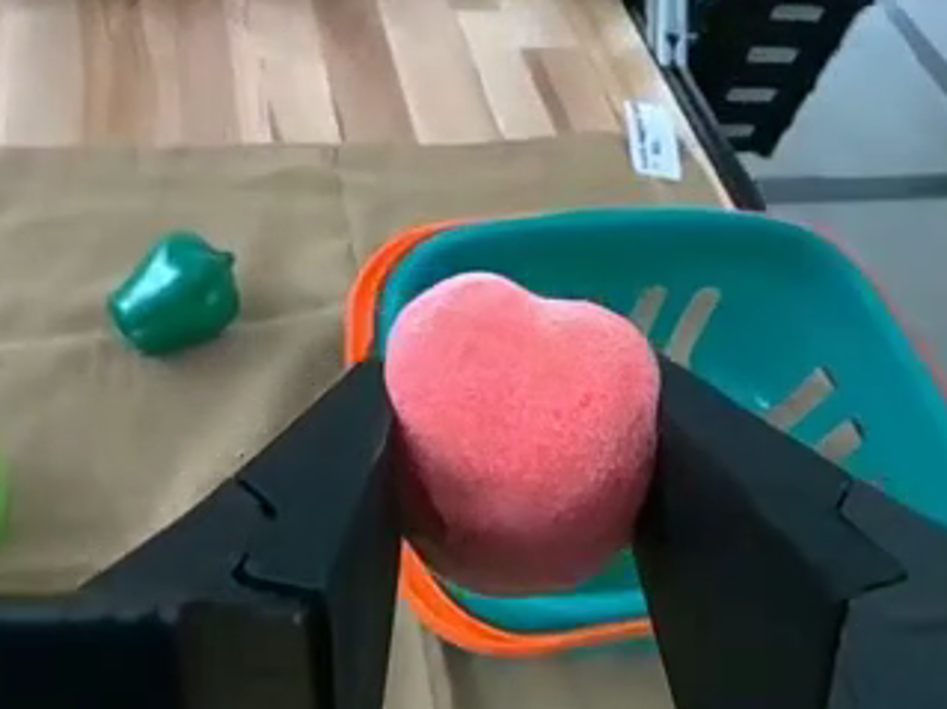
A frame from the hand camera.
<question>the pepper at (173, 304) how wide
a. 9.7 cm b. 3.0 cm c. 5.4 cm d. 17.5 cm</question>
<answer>c.</answer>
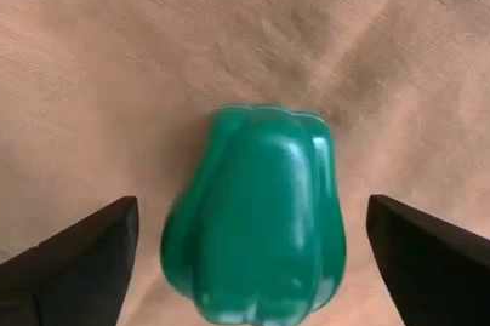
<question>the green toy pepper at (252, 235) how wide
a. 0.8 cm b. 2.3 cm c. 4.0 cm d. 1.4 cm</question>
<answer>c.</answer>
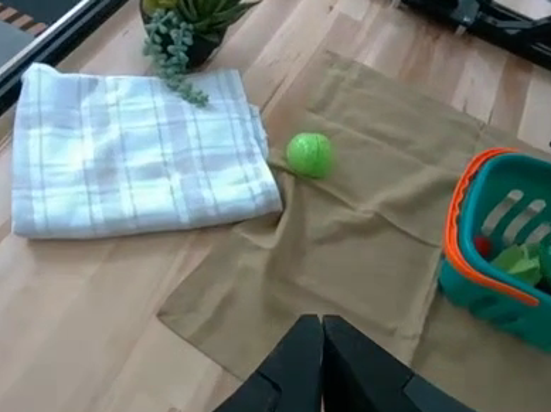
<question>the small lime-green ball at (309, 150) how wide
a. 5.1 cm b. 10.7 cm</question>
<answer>a.</answer>
